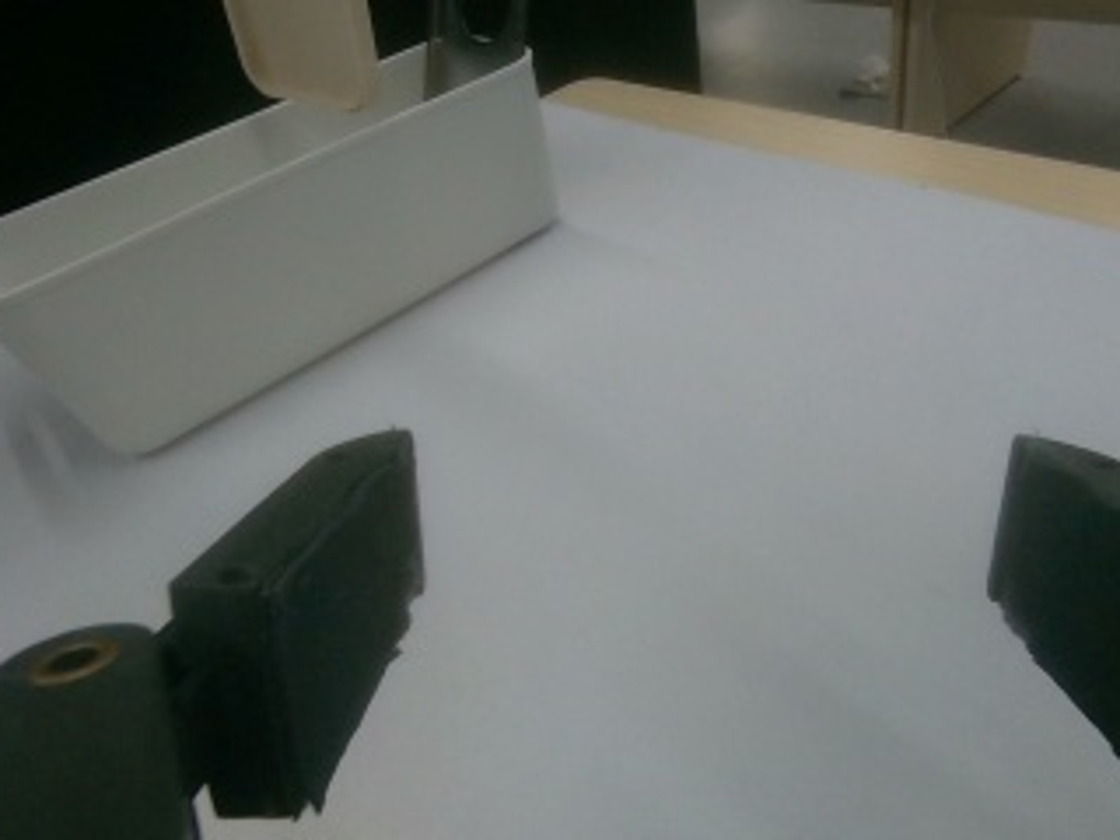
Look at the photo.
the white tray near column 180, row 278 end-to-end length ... 25.9 centimeters
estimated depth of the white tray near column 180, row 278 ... 32.4 centimeters
